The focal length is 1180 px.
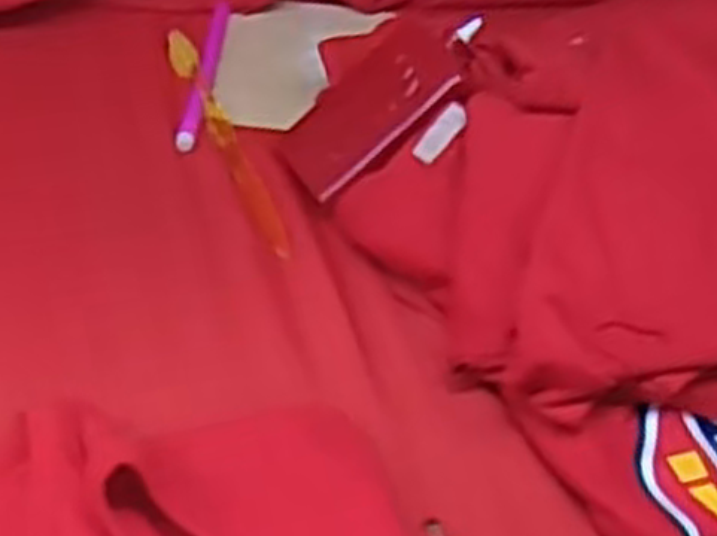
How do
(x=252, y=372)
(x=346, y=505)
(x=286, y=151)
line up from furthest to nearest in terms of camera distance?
(x=286, y=151), (x=252, y=372), (x=346, y=505)

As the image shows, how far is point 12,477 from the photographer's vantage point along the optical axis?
48.2cm

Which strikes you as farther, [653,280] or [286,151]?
[286,151]

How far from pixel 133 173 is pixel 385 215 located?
14.6cm

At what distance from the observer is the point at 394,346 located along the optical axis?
1.892 feet

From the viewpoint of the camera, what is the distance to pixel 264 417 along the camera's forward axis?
0.520 metres

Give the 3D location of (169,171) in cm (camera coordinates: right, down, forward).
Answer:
(-10.4, -5.3, 64.5)

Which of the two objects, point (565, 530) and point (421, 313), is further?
point (421, 313)

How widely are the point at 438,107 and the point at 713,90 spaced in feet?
0.422

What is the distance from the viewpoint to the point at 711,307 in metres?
0.533

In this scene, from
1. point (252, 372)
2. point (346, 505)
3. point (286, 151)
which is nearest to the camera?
point (346, 505)

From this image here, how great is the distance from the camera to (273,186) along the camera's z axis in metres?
0.634

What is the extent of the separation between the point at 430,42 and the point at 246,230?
13.8 cm

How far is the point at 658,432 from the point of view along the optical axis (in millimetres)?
545

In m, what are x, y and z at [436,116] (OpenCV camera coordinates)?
(0.038, -0.076, 0.606)

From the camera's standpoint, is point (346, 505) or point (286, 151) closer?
point (346, 505)

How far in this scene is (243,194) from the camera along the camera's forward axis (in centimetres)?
63.1

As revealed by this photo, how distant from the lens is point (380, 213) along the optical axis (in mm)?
604

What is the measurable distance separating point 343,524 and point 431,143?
207mm

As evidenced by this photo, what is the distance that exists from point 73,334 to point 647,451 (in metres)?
0.268

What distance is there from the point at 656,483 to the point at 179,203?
277 millimetres

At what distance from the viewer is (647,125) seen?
0.571 metres

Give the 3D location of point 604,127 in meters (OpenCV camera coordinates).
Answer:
(0.113, -0.065, 0.571)
